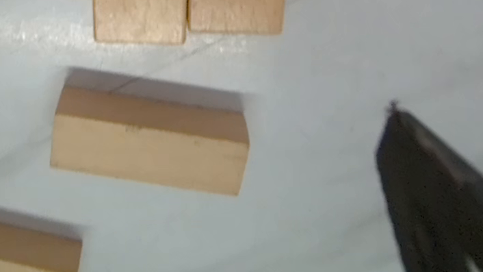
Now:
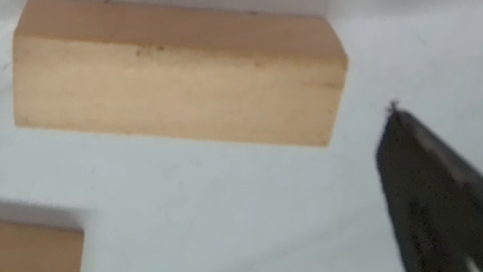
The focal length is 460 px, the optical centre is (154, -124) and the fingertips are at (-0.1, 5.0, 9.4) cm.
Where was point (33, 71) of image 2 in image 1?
[63, 135]
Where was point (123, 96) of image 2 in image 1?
[115, 154]
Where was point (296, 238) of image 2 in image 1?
[223, 258]
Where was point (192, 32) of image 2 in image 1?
[159, 118]
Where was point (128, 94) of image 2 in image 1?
[119, 153]
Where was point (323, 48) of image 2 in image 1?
[235, 135]
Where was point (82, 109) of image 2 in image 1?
[91, 160]
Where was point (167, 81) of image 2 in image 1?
[142, 147]
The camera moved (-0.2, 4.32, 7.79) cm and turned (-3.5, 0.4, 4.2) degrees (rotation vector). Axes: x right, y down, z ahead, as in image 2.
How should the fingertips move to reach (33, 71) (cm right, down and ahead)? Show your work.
Match in image 1: (63, 135)
Lens distortion: small
With the camera's turn undone = (63, 135) rotated by (3.5, -0.4, -4.2) degrees = (80, 105)
Disparity in x = 80 − 33 = 47 px
Pixels from centre = 80 − 154 = -74 px
Depth = (focal length × move right − pixels from centre × move ahead) ÷ disparity = (460 × (-0.2) − (-74) × 7.79) ÷ 47 = (-92 − (-576.46)) ÷ 47 = 484.46 ÷ 47 = 10.3 cm
Right of the camera ≈ -2.7 cm
Down from the camera ≈ 4.1 cm
Offset = (right, down, depth) − fingertips = (-2.7, 4.1, 10.3) − (-0.1, 5.0, 9.4) = (-2.6, -0.9, 0.9) cm
Would the fingertips close on that exact spot? maybe
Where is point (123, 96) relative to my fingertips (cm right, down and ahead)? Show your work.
Match in image 1: (115, 154)
Lens distortion: small, but non-square pixels can throw off triangulation
Depth by eye ≈ 10.5 cm
Right of the camera ≈ -0.7 cm
Down from the camera ≈ 4.7 cm
Offset = (right, down, depth) − fingertips = (-0.7, 4.7, 10.5) − (-0.1, 5.0, 9.4) = (-0.6, -0.3, 1.1) cm
Would the fingertips close on that exact spot? maybe
